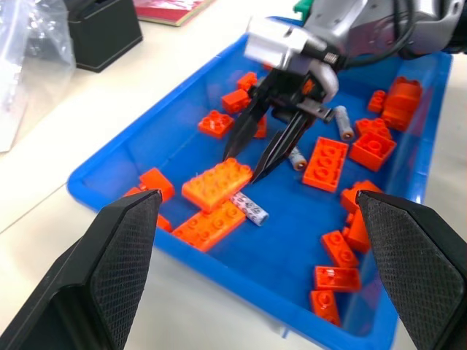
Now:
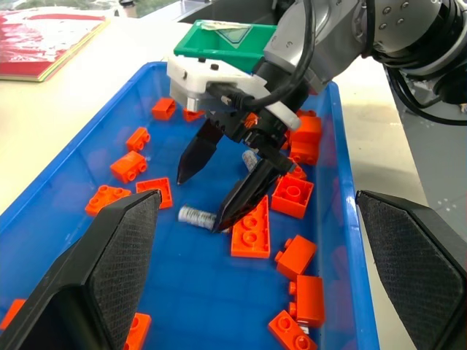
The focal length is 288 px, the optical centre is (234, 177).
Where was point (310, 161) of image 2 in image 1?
[400, 126]
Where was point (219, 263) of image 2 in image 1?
[292, 186]
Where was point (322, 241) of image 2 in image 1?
[389, 190]
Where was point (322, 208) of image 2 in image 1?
[397, 165]
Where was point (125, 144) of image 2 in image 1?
[236, 83]
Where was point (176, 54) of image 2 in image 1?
[295, 10]
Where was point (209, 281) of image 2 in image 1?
[282, 197]
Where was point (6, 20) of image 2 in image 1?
out of view
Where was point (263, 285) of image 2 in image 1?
[325, 211]
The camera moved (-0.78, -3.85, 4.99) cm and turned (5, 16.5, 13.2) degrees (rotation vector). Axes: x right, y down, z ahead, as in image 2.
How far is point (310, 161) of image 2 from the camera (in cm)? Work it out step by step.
Match in image 1: (400, 126)
Lens distortion: small
With the camera's turn undone = (400, 126) rotated by (-5, -16.5, -13.2) degrees = (291, 132)
Shift in y = 132 - 161 = -29 px
Pixels from centre = 132 - 177 = -45 px
Depth = (focal length * move down - pixels from centre * move ahead) / shift = (288 * (-3.85) - (-45) * 4.99) / (-29) = (-1108.8 - (-224.55)) / (-29) = -884.25 / (-29) = 30.5 cm
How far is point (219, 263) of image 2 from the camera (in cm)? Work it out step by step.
Match in image 1: (292, 186)
Lens distortion: small
With the camera's turn undone = (292, 186) rotated by (-5, -16.5, -13.2) degrees = (212, 207)
Shift in y = 207 - 263 = -56 px
Pixels from centre = 207 - 177 = 30 px
Depth = (focal length * move down - pixels from centre * move ahead) / shift = (288 * (-3.85) - 30 * 4.99) / (-56) = (-1108.8 - 149.7) / (-56) = -1258.5 / (-56) = 22.5 cm
